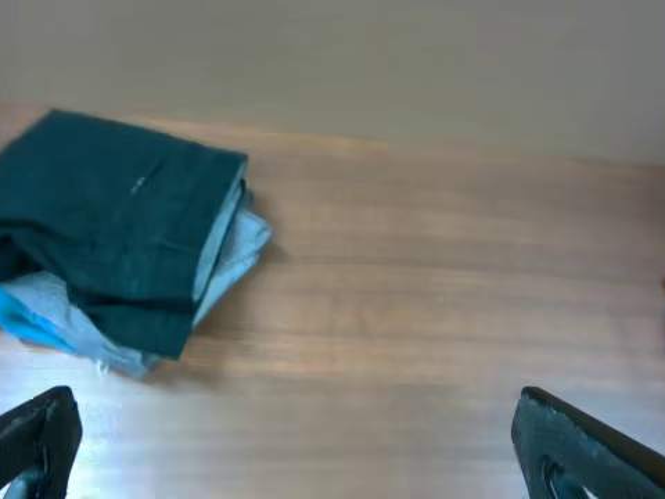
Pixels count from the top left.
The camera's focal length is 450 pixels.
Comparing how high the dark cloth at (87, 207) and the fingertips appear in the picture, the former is higher.
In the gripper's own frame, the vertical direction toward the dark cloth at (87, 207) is down.
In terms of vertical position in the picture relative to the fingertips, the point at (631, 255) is further up.
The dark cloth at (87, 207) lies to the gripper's left.
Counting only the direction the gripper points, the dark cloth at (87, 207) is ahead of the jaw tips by 0.345 metres.
